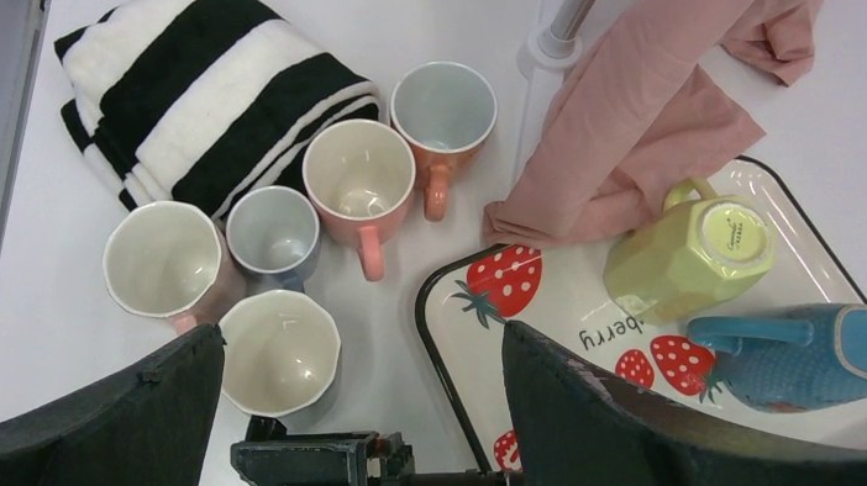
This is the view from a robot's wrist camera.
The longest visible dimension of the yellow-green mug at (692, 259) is 0.122 m.
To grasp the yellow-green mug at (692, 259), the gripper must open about 0.070 m.
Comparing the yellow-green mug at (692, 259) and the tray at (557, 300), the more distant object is the tray.
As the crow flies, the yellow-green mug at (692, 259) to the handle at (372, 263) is 0.217 m.
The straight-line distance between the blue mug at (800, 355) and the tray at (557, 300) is 0.168 m.
